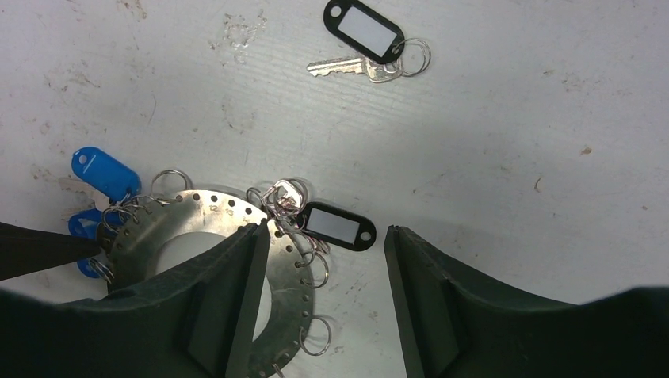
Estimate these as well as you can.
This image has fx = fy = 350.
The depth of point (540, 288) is 196 mm.
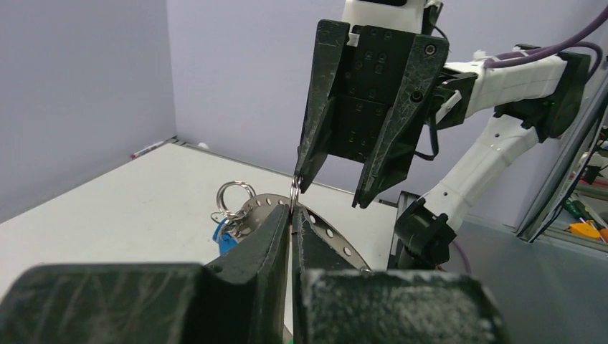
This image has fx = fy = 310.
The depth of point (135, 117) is 858 mm.
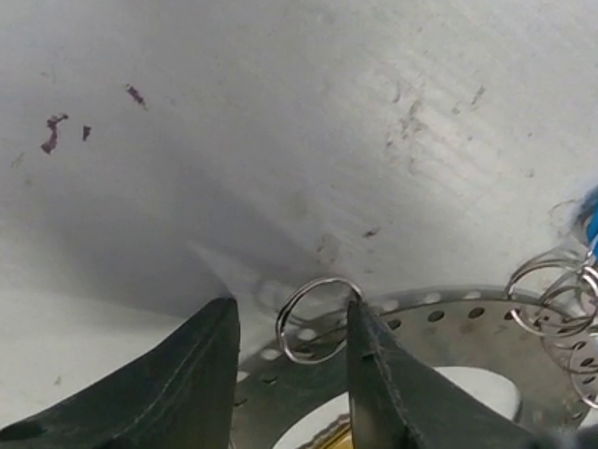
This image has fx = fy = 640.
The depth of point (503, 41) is 115 mm.
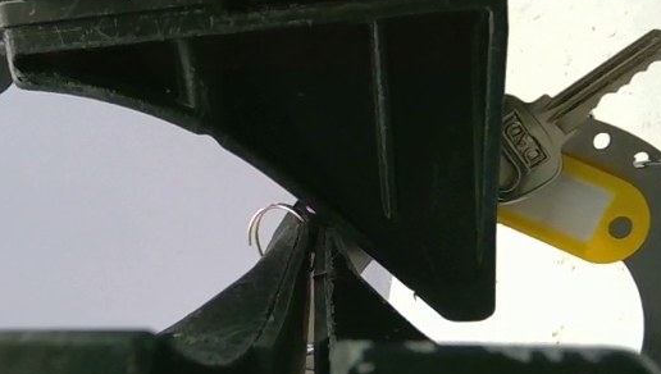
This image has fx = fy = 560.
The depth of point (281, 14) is 100 mm.
